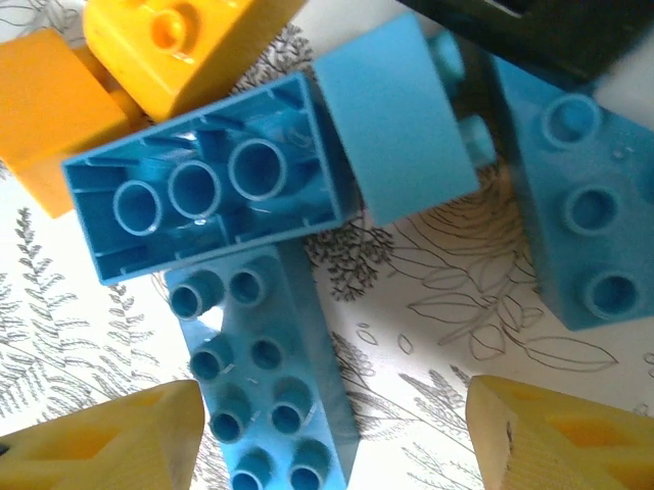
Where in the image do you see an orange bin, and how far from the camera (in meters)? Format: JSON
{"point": null, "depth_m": null}
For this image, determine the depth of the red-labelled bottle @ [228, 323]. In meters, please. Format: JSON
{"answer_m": null}
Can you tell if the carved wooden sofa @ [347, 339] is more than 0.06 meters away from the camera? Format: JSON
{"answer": null}
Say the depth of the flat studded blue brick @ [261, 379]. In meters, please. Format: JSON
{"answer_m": 0.096}
